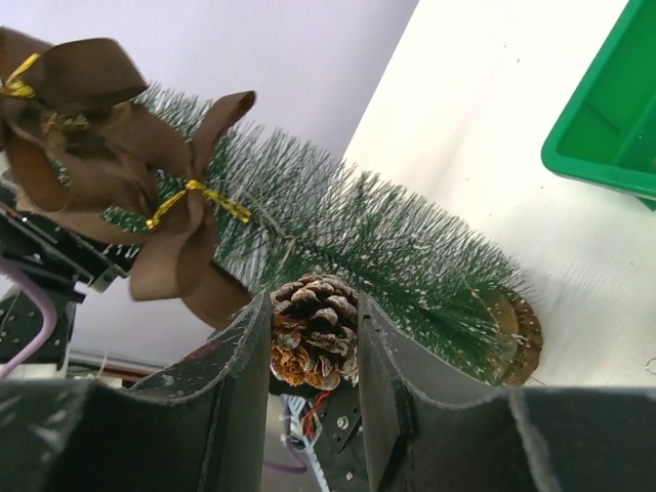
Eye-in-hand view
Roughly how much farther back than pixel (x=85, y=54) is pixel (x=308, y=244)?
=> 8.1cm.
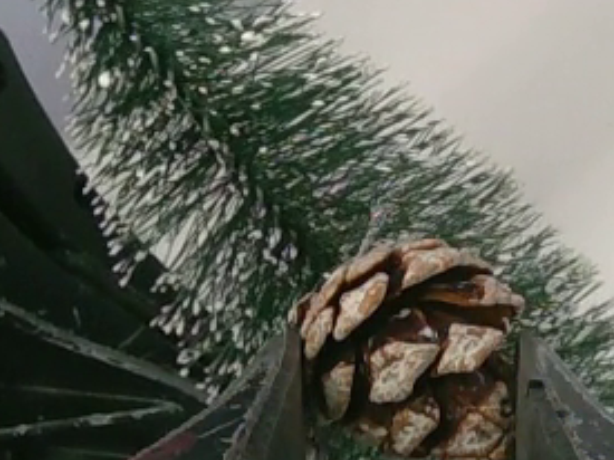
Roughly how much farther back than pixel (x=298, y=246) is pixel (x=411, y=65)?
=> 43.9cm.
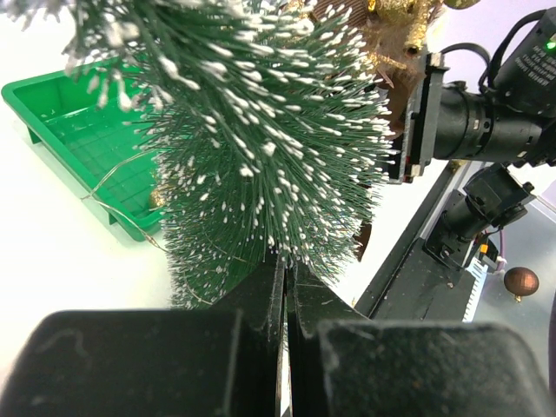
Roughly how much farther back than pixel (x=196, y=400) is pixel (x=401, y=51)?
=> 13.2cm.
